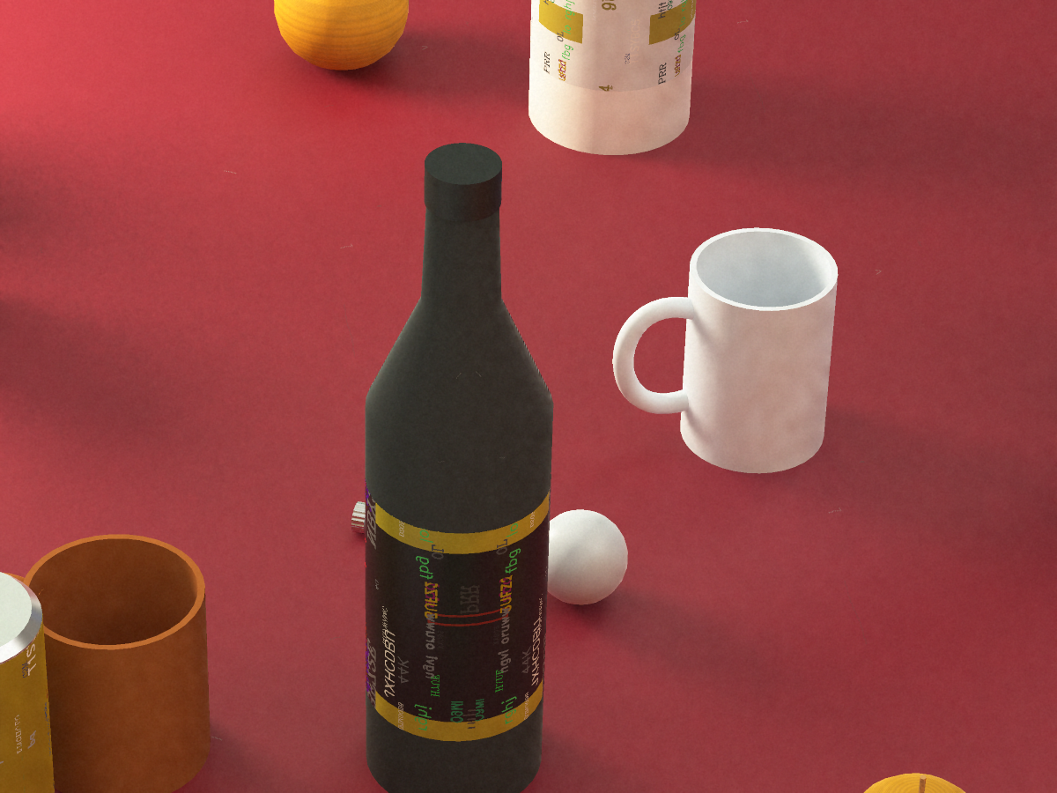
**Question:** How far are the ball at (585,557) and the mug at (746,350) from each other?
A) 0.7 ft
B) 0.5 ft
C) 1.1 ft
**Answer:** B)

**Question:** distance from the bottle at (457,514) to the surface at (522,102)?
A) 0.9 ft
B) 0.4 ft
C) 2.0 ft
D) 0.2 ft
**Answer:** C)

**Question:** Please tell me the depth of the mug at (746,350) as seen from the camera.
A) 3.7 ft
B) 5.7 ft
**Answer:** B)

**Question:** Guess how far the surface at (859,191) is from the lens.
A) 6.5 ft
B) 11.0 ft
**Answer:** A)

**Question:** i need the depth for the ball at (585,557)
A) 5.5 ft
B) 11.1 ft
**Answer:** A)

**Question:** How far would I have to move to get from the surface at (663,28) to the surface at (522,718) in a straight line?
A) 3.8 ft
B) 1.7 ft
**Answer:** B)

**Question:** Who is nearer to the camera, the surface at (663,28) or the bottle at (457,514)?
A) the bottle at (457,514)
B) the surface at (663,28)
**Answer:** A)

